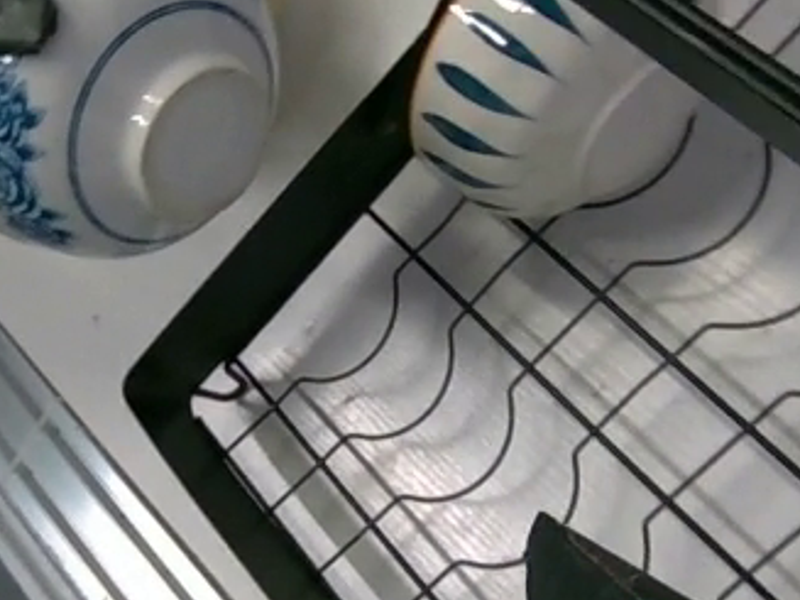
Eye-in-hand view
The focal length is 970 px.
Horizontal direction for moving the blue floral bowl seen at column 106, row 143 to the blue-flowered bowl seen at column 541, row 113? (left/right)
right

Which way across the photo must the blue floral bowl seen at column 106, row 143 be dragged so that it reaches the dish rack seen at column 764, row 371? Answer right or left.
right

As the frame is displayed, does the blue-flowered bowl seen at column 541, row 113 sit down or up from the dish rack seen at column 764, row 371?
up

In the displayed image, does the blue floral bowl seen at column 106, row 143 lie down or up relative to the dish rack seen at column 764, row 371?
up

